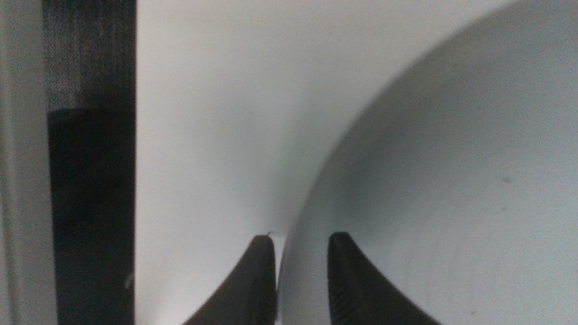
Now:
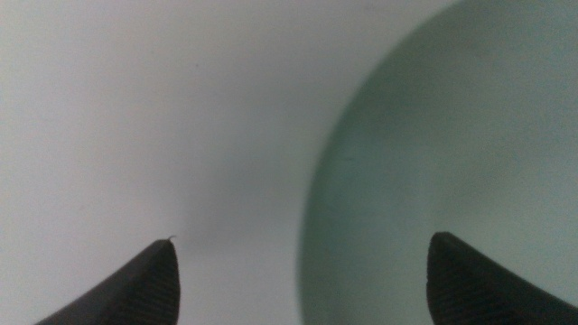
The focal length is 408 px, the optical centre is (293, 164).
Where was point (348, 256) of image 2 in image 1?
out of view
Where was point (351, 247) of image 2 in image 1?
out of view
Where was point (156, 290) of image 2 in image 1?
on the gripper
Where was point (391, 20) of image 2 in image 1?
out of view
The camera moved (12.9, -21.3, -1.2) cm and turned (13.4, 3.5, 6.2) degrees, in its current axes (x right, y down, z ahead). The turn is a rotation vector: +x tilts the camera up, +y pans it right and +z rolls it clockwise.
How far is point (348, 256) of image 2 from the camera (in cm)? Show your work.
Match in image 1: out of view, so can't triangulate
Depth ~ 15.2 cm
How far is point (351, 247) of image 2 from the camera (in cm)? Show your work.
Match in image 1: out of view, so can't triangulate
Depth ~ 15.2 cm
